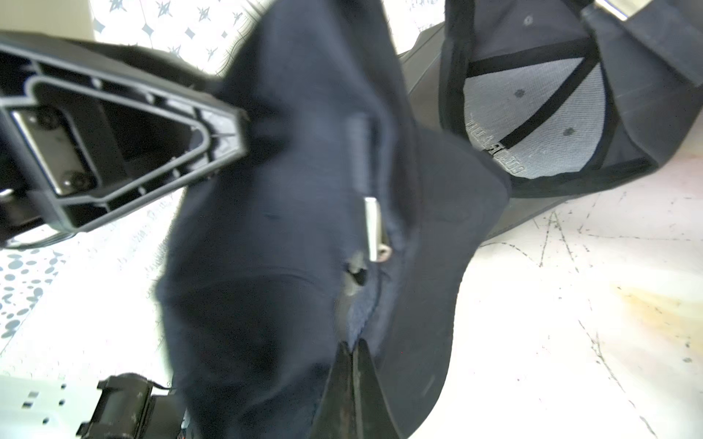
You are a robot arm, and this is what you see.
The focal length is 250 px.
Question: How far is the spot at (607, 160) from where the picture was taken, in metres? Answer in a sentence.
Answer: In this image, the depth of the spot at (607, 160) is roughly 0.184 metres.

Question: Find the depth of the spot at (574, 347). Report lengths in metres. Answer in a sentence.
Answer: The distance from the camera to the spot at (574, 347) is 0.177 metres.

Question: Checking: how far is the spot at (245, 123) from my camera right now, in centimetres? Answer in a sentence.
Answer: From the viewpoint of this photo, the spot at (245, 123) is 8.5 centimetres away.

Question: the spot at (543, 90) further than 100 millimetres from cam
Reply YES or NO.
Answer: YES

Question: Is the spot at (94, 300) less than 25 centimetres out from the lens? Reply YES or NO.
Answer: NO

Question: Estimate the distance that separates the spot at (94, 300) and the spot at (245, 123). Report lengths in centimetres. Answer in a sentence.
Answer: A straight line from the spot at (94, 300) to the spot at (245, 123) would be 75.8 centimetres long.

